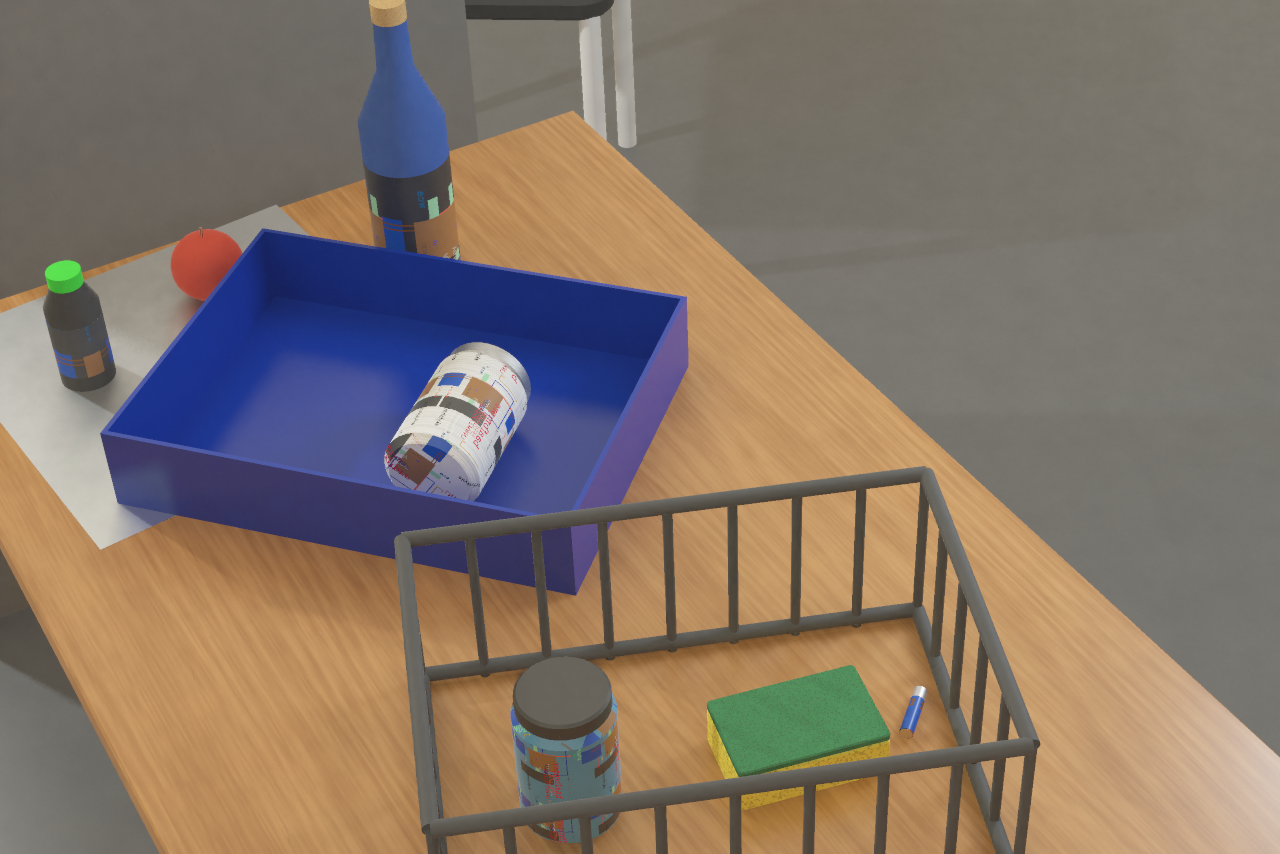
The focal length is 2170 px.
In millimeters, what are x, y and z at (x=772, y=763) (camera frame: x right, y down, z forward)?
(91, 231, 1494)

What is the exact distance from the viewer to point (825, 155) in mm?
3288

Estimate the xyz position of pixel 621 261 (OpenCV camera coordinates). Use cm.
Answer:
(-1.7, -15.5, 203.0)

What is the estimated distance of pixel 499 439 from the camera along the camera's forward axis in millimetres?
1756

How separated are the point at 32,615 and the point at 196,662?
3.310 feet

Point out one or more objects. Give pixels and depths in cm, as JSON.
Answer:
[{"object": "sponge", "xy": [796, 729], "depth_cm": 151.7}]

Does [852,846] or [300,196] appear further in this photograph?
[300,196]

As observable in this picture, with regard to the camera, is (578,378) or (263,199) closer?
(578,378)

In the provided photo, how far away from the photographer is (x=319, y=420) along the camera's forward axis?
1.859 metres

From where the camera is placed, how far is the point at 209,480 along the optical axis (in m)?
1.736

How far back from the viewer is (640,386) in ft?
5.786

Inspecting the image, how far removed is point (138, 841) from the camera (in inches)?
90.74

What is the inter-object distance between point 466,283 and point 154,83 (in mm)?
567

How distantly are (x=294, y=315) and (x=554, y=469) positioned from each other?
0.332m

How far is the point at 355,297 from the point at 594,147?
0.342 meters

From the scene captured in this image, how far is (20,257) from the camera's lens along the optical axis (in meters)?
2.323

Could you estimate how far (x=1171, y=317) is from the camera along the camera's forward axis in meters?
2.946

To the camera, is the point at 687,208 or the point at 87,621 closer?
the point at 87,621
